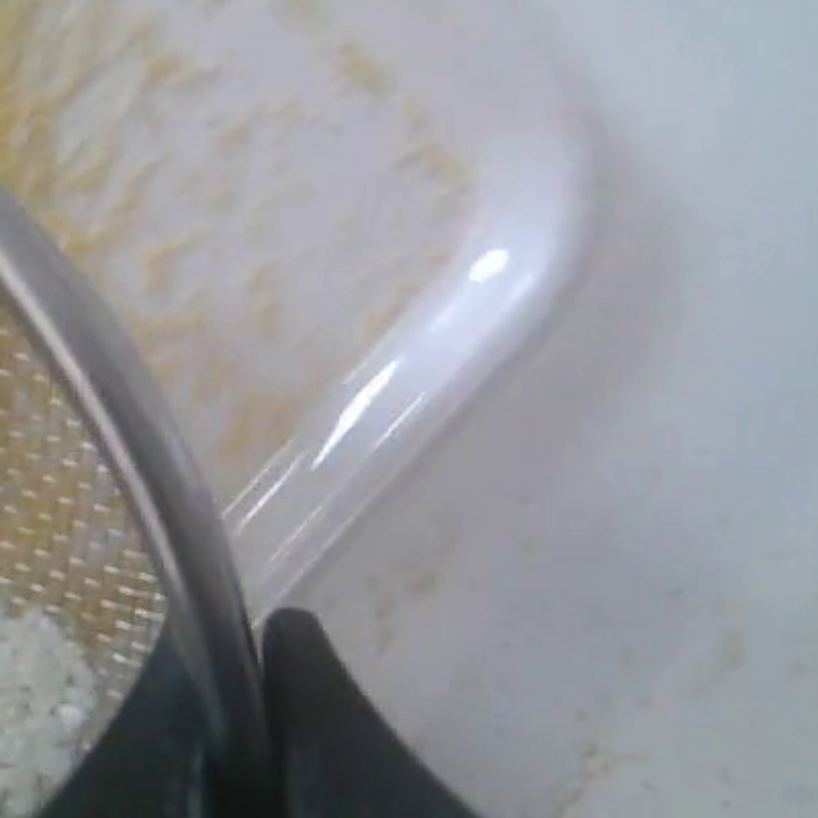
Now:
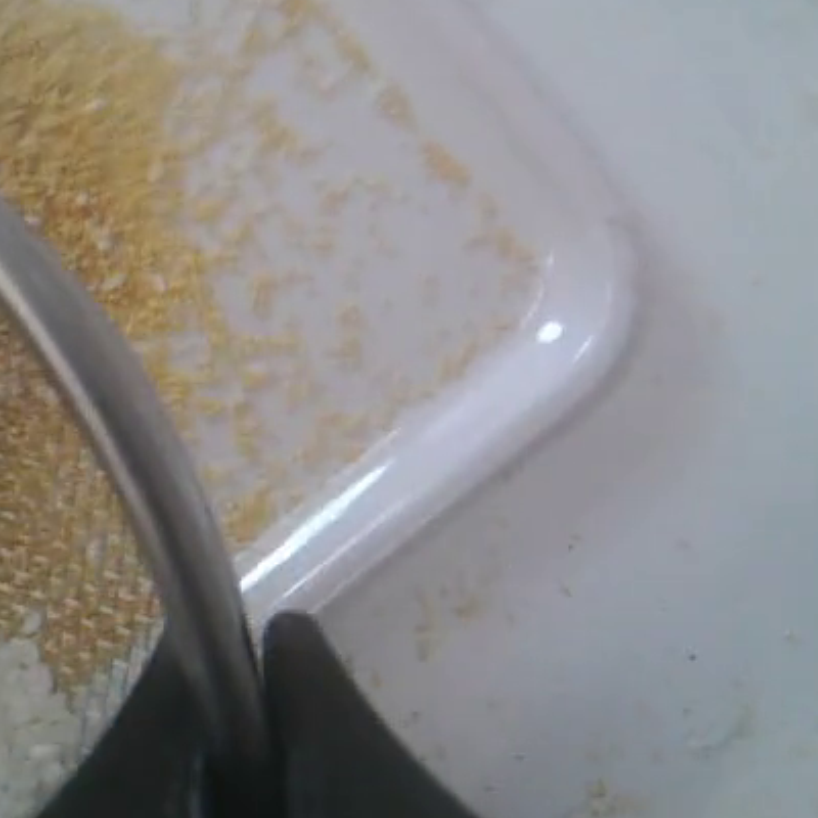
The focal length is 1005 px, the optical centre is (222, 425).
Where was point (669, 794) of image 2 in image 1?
[667, 741]
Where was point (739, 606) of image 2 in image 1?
[729, 536]
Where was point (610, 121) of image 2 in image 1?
[545, 1]
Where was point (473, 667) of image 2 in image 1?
[444, 634]
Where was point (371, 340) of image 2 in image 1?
[293, 290]
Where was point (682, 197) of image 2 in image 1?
[635, 83]
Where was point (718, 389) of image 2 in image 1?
[691, 301]
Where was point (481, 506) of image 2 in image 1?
[436, 460]
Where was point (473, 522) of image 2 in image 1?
[429, 479]
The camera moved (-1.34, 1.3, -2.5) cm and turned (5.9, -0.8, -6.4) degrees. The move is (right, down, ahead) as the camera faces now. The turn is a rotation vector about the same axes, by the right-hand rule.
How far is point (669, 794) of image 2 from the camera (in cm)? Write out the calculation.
Same point in image 1: (667, 741)
Lens distortion: small
With the camera's turn undone = (667, 741) rotated by (-5.9, 0.8, 6.4) degrees = (657, 913)
Disparity in y = 913 - 794 = 119 px
Pixels from centre = 913 - 425 = 488 px
Depth = (focal length * move down - pixels from centre * move ahead) / disparity = (1005 * 1.3 - 488 * (-2.5)) / 119 = (1306.5 - (-1220)) / 119 = 2526.5 / 119 = 21.2 cm
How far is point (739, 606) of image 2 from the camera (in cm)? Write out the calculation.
Same point in image 1: (729, 536)
Lens distortion: small
With the camera's turn undone = (729, 536) rotated by (-5.9, 0.8, 6.4) degrees = (735, 702)
Disparity in y = 702 - 606 = 96 px
Pixels from centre = 702 - 425 = 277 px
Depth = (focal length * move down - pixels from centre * move ahead) / disparity = (1005 * 1.3 - 277 * (-2.5)) / 96 = (1306.5 - (-692.5)) / 96 = 1999 / 96 = 20.8 cm
